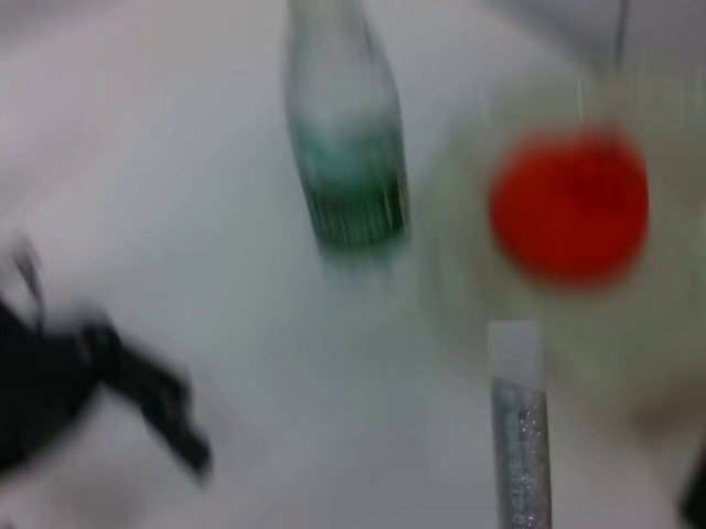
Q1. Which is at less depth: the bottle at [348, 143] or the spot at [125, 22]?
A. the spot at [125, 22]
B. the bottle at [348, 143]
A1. B

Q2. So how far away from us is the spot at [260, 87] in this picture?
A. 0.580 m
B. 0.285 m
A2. A

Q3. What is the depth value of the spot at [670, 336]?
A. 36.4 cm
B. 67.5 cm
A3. A

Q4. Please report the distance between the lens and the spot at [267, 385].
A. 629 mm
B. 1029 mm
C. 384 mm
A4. C

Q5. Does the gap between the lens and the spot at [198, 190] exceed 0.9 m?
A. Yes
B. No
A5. B

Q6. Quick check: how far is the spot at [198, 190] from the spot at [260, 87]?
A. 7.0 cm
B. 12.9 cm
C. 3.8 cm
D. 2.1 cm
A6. B

